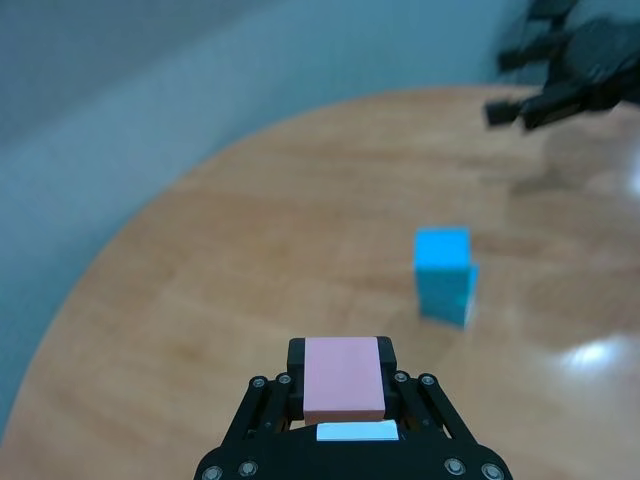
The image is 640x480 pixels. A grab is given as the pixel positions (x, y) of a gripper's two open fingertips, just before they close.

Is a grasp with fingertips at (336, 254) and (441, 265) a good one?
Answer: No

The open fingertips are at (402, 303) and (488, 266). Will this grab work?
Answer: Yes

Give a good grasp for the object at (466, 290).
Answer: [[399, 277], [486, 282]]

